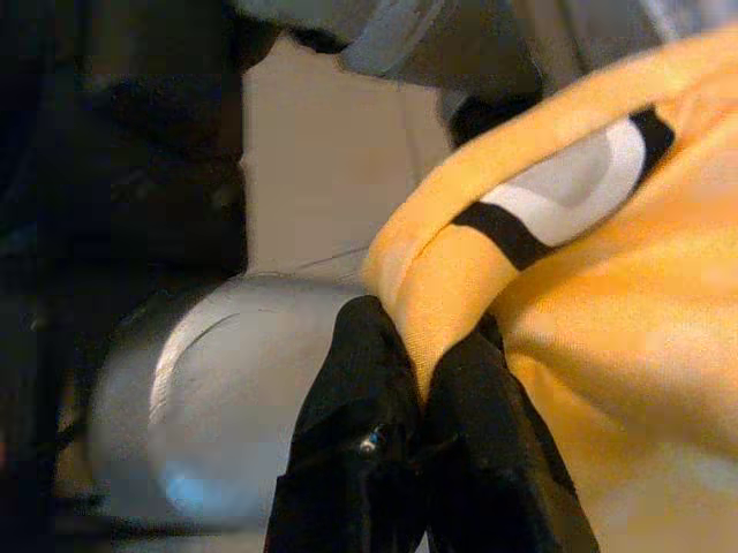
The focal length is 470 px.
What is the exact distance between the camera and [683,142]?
0.077m

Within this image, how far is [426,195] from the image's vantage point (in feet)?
0.250

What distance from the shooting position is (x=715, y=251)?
8.3 centimetres

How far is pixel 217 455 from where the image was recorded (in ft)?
0.466

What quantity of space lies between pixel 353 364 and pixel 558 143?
0.047m

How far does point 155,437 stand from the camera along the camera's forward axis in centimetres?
14.4

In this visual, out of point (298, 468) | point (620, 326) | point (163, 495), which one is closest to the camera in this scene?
point (298, 468)

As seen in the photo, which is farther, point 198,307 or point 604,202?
point 198,307

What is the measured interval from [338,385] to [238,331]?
9.5cm

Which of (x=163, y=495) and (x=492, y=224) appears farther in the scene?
(x=163, y=495)

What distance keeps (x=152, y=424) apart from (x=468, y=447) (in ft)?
0.387

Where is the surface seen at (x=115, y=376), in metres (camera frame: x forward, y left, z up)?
(0.153, 0.082, -0.033)

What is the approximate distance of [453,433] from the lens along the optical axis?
0.205ft

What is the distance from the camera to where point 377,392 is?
2.51 inches

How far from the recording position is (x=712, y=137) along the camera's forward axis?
0.255 ft

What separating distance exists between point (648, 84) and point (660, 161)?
13 millimetres

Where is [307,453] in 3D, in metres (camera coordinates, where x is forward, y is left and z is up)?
(0.062, 0.008, -0.024)

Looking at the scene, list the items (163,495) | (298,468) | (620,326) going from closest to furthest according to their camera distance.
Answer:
1. (298,468)
2. (620,326)
3. (163,495)

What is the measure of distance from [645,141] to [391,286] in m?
0.046

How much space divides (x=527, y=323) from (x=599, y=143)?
0.111 ft

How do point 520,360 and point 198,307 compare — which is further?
point 198,307

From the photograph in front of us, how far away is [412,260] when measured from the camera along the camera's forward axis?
7.4 centimetres

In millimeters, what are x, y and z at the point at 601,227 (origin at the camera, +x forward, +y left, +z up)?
(80, -40, 8)
